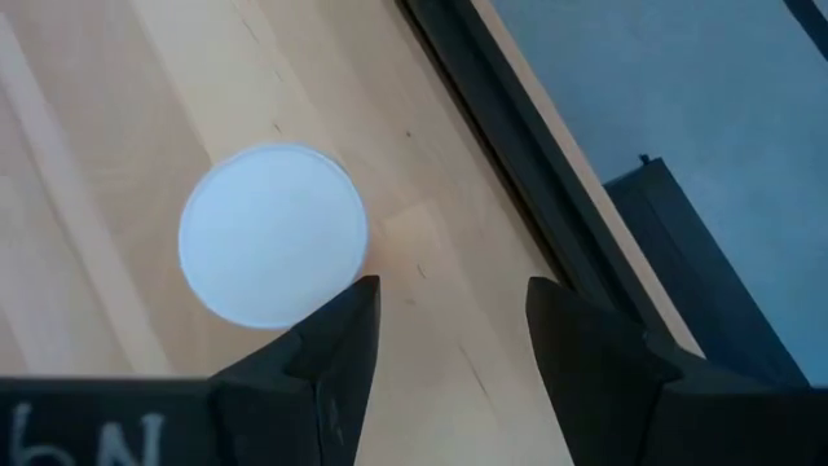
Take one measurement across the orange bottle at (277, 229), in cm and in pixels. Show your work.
Actual size ≈ 4.6 cm
Opposite edges: (191, 290), (350, 178)
Size in the image = sqrt((350 - 191)^2 + (290 - 178)^2) = 194 px
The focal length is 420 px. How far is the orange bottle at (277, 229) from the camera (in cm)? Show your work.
Depth = focal length * actual size / size in the image = 420 * 4.6 / 194 = 10.0 cm
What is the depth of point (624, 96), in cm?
73.8
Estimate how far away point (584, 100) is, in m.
0.73
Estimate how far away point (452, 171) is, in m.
0.17
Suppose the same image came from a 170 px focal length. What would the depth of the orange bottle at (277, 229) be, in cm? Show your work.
Depth = focal length * actual size / size in the image = 170 * 4.6 / 194 = 4.0 cm
